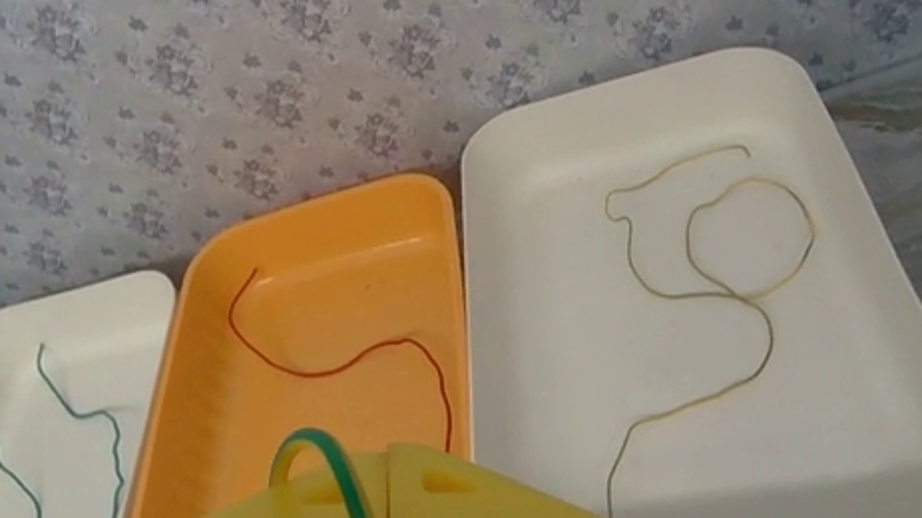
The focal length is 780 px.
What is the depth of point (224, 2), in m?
0.56
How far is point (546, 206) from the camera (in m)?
0.65
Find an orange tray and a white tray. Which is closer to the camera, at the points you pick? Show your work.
Orange tray: pixel (341, 271), depth ≈ 69.4 cm
White tray: pixel (845, 469), depth ≈ 43.7 cm
Comparison: 43.7 < 69.4
Closer to the camera: white tray
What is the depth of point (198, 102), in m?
0.62
